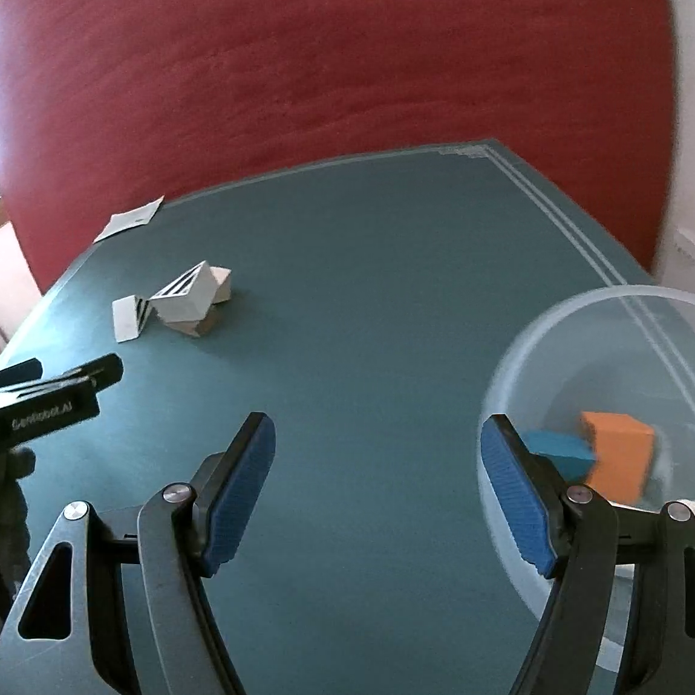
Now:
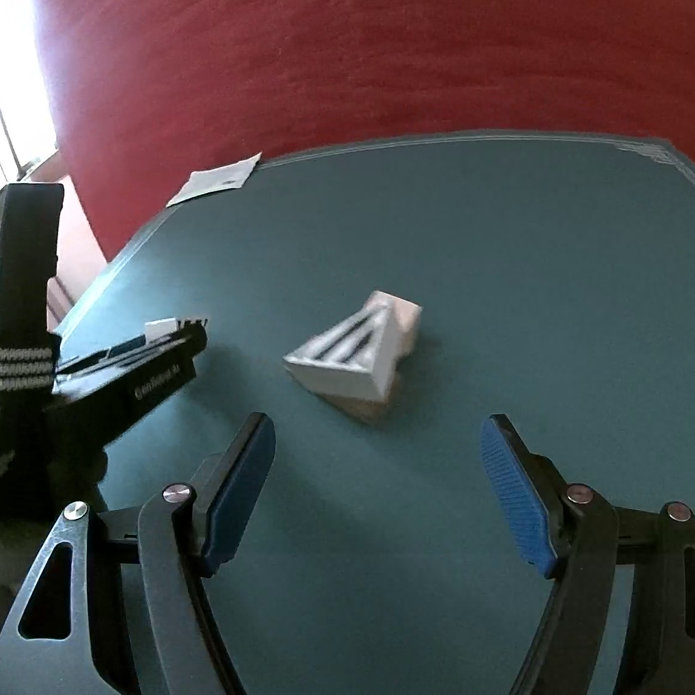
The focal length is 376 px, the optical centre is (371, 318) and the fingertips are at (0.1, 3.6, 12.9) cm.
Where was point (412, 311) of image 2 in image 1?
[227, 274]
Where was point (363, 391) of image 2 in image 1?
[190, 313]
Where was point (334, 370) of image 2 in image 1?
[170, 298]
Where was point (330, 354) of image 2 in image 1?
[170, 291]
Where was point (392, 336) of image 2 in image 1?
[207, 281]
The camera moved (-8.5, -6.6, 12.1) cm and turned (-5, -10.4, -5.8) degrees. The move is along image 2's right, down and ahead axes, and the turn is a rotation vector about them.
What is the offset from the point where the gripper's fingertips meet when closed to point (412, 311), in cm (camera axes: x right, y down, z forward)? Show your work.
Match in image 1: (227, 274)
Lens distortion: too large to triangulate
Estimated depth ≈ 20.5 cm
Right of the camera = (x - centre x) · depth / focal length = (412 - 371) · 20.5 / 376 = 2.2 cm
Down from the camera = (y - centre y) · depth / focal length = (311 - 318) · 20.5 / 376 = -0.4 cm
Offset = (right, down, depth) - fingertips = (2.2, -0.4, 20.5) - (0.1, 3.6, 12.9) = (2.1, -4.0, 7.6) cm
Is that point where the fingertips would close? no
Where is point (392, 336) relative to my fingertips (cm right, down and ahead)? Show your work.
Match in image 1: (207, 281)
Lens distortion: too large to triangulate
Estimated depth ≈ 18.8 cm
Right of the camera = (x - centre x) · depth / focal length = (392 - 371) · 18.8 / 376 = 1.1 cm
Down from the camera = (y - centre y) · depth / focal length = (336 - 318) · 18.8 / 376 = 0.9 cm
Offset = (right, down, depth) - fingertips = (1.1, 0.9, 18.8) - (0.1, 3.6, 12.9) = (1.0, -2.7, 5.9) cm
Is that point where the fingertips would close? no
